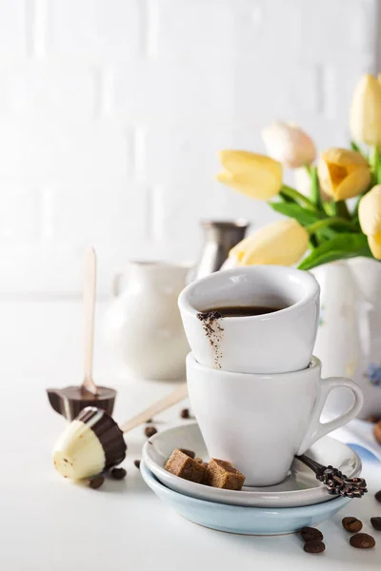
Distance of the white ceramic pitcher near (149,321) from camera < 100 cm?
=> yes
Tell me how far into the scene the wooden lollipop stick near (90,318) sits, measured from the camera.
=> It's 71.7 cm away.
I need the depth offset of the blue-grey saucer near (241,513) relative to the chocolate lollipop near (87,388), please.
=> About -16.9 cm.
